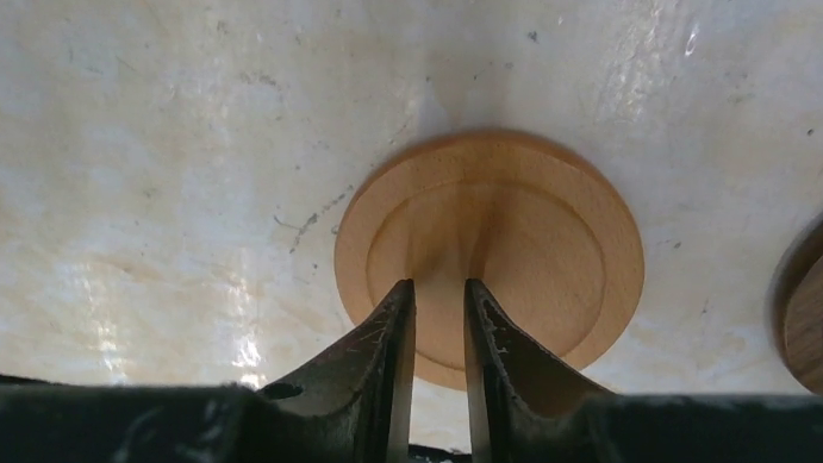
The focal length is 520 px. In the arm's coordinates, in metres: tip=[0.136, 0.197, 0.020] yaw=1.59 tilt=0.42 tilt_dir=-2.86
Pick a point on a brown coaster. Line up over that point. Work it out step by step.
Brown coaster: at (486, 207)
Where the gripper would land: (442, 279)
Error right in the picture ≈ 0.012 m
Error up in the picture ≈ 0.025 m
Picture right, in the arm's axes = (cos(yaw), sin(yaw)) = (cos(1.59), sin(1.59)) = (-0.019, 1.000)
Picture up, in the arm's axes = (-sin(yaw), cos(yaw)) = (-1.000, -0.019)
Move = error right · picture right + error up · picture up = 0.012 · (-0.019, 1.000) + 0.025 · (-1.000, -0.019) = (-0.025, 0.012) m
Goal = tip + move = (0.136, 0.197) + (-0.025, 0.012) = (0.111, 0.209) m
Length of the move = √((-0.025)² + 0.012²) = 0.028 m
Lined up before the move (within 0.02 m)? 0.028 ≥ 0.02, so no
